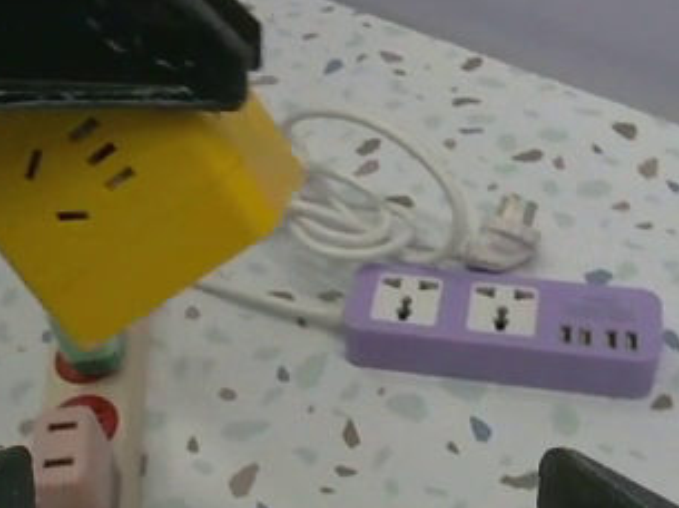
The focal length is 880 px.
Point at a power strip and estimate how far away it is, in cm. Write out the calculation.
Location: (448, 324)
Edge pixels: (345, 314), (662, 345)
Apparent size = sqrt((662 - 345)^2 + (345 - 314)^2) = 319 px
Actual size ≈ 15.6 cm
Distance from the camera = focal length * actual size / apparent size = 880 * 15.6 / 319 = 43.0 cm
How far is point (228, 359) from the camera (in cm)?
48.6
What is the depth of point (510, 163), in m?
0.565
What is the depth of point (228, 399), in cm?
46.8
